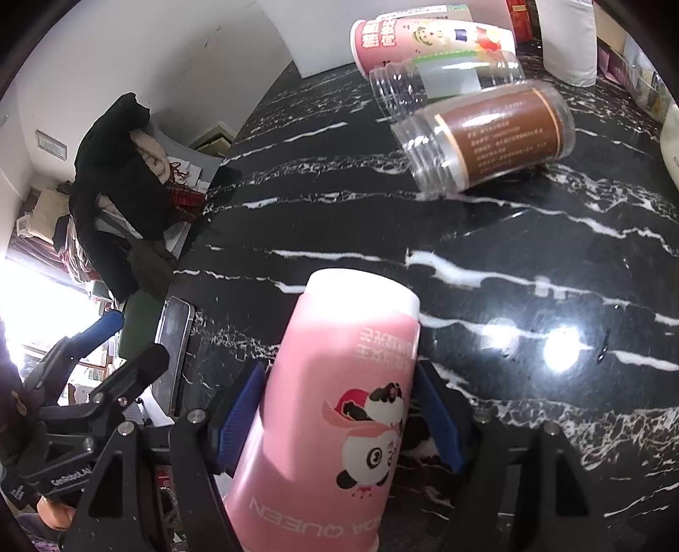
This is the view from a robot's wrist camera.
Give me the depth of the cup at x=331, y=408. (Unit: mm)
82 mm
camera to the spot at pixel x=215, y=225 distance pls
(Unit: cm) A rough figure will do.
30 cm
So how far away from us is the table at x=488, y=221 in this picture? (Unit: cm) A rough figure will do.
14 cm
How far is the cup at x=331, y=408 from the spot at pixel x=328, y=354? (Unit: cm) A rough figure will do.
2 cm
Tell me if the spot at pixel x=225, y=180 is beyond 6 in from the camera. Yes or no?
Yes
